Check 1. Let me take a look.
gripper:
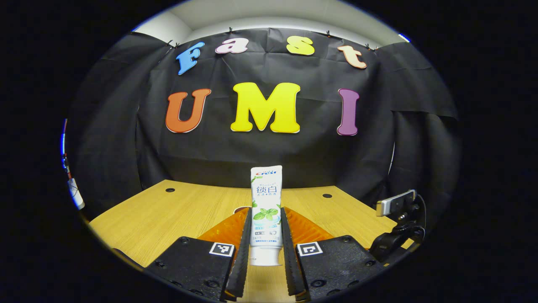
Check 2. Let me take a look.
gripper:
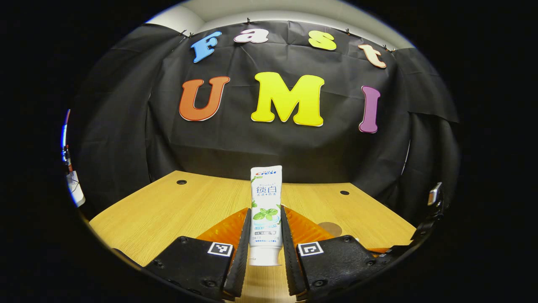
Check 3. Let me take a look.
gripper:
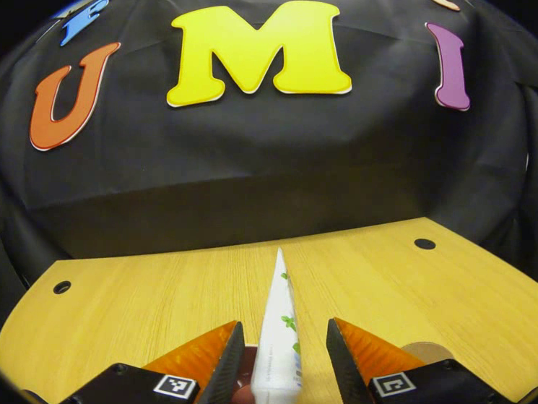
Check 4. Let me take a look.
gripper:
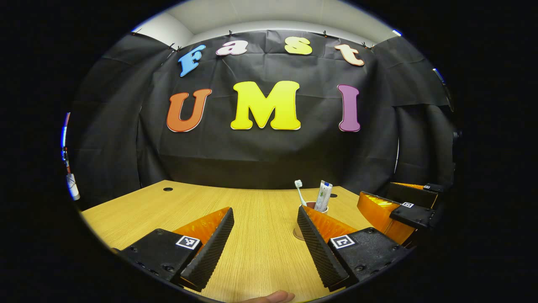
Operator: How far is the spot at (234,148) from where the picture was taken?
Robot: 0.648m
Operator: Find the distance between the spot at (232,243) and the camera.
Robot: 0.252m
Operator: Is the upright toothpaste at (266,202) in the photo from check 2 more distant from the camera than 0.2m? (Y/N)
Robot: N
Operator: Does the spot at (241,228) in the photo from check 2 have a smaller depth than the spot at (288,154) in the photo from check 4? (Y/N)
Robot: Y
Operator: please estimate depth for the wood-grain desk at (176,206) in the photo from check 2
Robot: 0.357m
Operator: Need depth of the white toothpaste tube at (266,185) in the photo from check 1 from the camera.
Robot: 0.136m
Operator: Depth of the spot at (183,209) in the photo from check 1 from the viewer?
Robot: 0.412m
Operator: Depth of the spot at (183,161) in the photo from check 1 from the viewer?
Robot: 0.626m
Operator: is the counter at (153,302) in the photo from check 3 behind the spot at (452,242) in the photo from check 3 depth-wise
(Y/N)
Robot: N
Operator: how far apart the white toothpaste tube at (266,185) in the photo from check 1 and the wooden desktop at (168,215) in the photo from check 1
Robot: 0.466m
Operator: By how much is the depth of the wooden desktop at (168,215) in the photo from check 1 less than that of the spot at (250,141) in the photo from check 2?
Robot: 0.271m
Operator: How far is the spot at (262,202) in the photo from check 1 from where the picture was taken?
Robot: 0.125m
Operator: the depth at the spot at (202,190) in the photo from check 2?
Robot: 0.510m
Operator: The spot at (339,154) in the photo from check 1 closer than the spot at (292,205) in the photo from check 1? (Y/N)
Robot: N
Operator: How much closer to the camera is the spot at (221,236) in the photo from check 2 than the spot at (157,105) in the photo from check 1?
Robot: 0.481m
